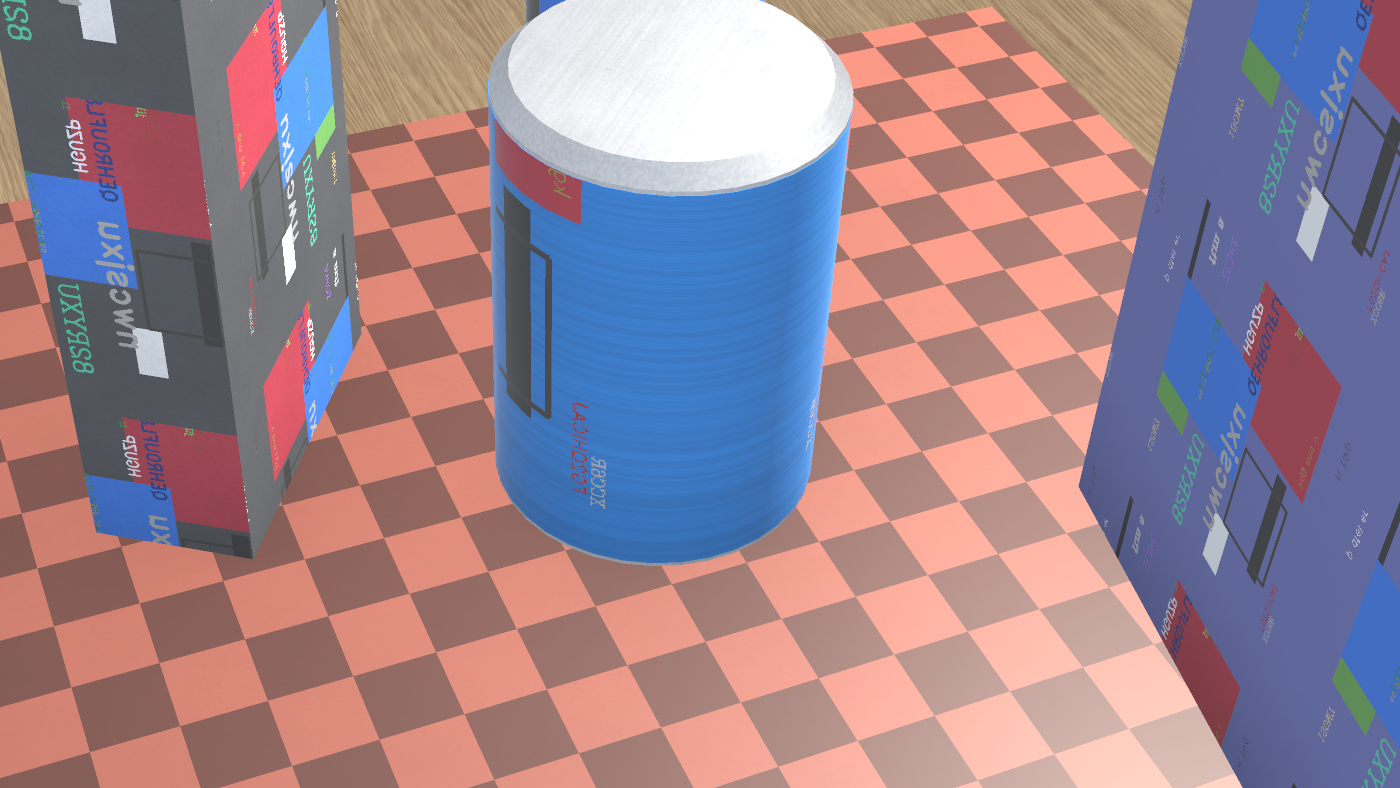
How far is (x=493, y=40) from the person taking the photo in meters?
2.20

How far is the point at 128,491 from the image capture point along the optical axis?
1.500 feet

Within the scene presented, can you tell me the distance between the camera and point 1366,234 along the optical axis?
0.36 meters

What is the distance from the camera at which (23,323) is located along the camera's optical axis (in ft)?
1.71

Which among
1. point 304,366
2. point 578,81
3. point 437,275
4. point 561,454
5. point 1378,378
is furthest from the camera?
point 437,275

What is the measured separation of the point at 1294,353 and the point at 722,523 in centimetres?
13.3

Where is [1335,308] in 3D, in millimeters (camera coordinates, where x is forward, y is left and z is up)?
(370, -112, 15)

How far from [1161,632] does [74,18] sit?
0.26 m

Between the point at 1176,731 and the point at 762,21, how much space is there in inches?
6.79

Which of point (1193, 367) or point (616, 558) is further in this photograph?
point (616, 558)

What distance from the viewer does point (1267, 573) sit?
40.8 centimetres

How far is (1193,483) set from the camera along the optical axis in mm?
435

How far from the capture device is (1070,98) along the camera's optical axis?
622 mm

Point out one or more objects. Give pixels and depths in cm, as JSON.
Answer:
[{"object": "can", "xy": [662, 270], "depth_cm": 41.0}]

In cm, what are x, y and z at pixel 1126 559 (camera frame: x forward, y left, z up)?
(47.3, -9.6, -3.7)

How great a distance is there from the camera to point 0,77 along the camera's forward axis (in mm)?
2105

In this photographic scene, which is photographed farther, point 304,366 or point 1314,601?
point 304,366

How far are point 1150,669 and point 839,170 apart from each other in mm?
130
